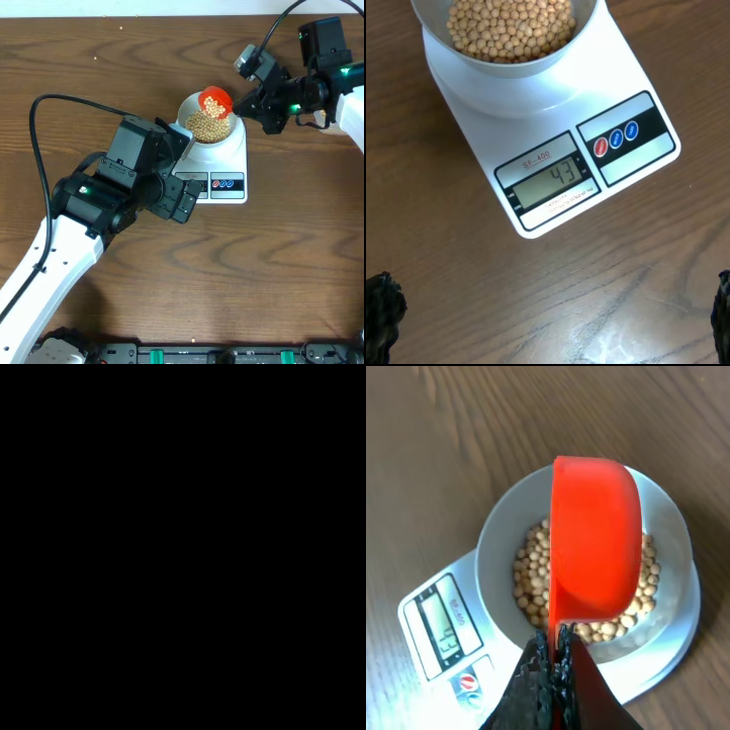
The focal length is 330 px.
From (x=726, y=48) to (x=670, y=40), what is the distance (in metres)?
0.054

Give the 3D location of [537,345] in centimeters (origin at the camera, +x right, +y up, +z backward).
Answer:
(-0.8, -12.9, -25.8)

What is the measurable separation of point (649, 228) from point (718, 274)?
70 mm

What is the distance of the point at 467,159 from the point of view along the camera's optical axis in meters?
0.273

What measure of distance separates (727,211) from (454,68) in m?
0.251

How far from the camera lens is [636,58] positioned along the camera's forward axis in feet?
0.875

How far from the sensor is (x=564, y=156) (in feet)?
0.844

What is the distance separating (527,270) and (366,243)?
5.05 inches

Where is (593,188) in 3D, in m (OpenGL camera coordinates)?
(0.036, -0.005, -0.259)

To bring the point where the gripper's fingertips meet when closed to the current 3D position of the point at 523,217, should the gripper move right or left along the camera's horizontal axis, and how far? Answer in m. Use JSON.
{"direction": "left", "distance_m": 0.022}

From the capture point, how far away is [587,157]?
0.259 metres

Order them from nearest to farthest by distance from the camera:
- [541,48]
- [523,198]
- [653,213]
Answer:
[541,48], [523,198], [653,213]

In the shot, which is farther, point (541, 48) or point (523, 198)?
point (523, 198)

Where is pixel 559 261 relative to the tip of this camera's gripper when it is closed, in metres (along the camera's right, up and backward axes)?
(0.007, -0.031, -0.172)

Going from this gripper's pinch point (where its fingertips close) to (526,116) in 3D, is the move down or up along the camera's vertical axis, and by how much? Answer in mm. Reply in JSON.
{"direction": "up", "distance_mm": 83}

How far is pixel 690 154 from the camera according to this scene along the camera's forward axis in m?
0.282

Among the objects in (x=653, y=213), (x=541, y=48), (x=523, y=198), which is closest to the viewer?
(x=541, y=48)

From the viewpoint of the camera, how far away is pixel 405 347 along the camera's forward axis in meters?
0.254

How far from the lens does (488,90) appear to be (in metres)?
0.239

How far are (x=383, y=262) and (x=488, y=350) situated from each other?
107 mm

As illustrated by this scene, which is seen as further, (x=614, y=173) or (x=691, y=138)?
(x=691, y=138)

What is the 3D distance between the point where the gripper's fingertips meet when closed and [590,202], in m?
0.167

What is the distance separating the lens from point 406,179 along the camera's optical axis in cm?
26.9

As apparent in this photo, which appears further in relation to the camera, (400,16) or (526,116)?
(400,16)

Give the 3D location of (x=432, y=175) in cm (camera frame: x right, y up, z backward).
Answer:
(-9.4, 0.5, -27.1)

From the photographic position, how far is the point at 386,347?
3.67 inches

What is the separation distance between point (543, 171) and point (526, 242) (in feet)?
0.197
